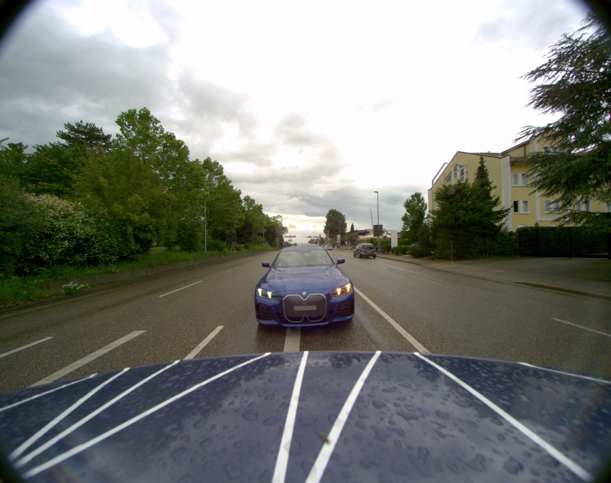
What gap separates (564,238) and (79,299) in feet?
92.6

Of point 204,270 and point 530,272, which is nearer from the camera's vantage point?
point 530,272

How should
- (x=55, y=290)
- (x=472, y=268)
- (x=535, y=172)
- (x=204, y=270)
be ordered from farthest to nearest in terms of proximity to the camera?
(x=204, y=270)
(x=472, y=268)
(x=535, y=172)
(x=55, y=290)

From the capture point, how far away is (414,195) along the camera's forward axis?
143 ft

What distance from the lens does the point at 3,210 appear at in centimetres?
698

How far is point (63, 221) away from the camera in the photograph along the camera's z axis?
872 cm

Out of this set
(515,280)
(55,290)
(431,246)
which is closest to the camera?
(55,290)

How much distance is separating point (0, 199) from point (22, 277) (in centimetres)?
317

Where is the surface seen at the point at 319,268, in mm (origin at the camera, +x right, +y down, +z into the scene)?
(321, 618, 5291)

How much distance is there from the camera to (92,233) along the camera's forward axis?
9170 mm

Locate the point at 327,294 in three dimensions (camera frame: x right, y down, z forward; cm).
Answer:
(34, 84, 358)

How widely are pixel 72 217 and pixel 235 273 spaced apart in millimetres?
7383

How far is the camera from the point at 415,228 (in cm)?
4275

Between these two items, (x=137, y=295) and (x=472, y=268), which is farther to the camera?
(x=472, y=268)

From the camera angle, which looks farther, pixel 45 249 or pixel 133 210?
pixel 133 210

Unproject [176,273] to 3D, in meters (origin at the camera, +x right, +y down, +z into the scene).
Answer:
(-8.41, 1.92, 13.89)

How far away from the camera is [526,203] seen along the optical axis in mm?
25038

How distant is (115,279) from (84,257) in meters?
1.49

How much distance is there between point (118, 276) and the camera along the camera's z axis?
10.0m

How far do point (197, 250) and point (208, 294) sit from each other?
42.3ft

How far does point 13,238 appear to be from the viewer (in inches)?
267

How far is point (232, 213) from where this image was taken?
81.3 ft

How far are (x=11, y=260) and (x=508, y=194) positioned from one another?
3704 cm
